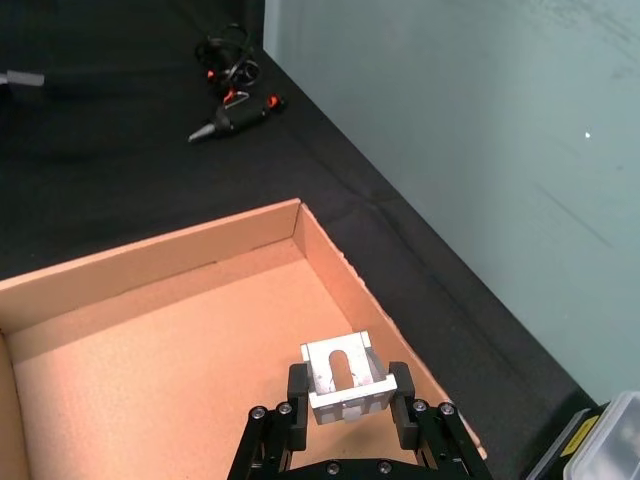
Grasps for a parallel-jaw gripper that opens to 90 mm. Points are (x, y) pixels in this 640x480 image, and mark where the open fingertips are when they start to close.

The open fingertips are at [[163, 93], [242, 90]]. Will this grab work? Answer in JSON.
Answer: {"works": false, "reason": "finger_hits_object"}

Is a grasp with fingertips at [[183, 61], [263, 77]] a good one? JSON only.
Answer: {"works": true}

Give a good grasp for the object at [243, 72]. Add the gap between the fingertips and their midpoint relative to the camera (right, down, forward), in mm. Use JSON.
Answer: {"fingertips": [[189, 78], [267, 80]], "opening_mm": 84, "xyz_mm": [-95, -173, 420]}

